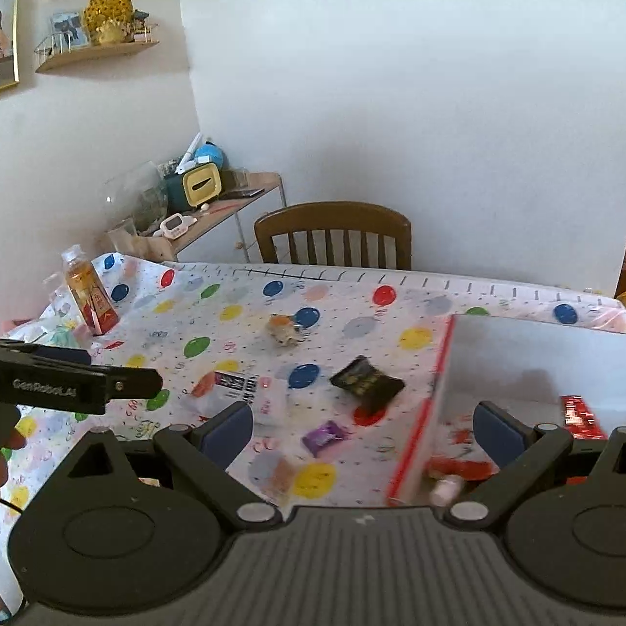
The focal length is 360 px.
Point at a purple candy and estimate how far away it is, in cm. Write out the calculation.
Position in the image: (325, 436)
Opposite edges: (306, 449), (340, 426)
Size in pixels = √((340 − 306)² + (449 − 426)²) = 41 px
Real size ≈ 4.5 cm
Depth = focal length × real size ÷ size in pixels = 360 × 4.5 ÷ 41 = 39.5 cm
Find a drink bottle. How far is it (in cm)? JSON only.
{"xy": [88, 296], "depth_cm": 55.7}
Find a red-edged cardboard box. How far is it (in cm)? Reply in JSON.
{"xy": [552, 354], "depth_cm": 33.8}
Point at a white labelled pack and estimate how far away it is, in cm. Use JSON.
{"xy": [240, 388], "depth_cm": 39.8}
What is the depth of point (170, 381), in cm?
47.1
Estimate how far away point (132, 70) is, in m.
0.839
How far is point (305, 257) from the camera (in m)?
1.062
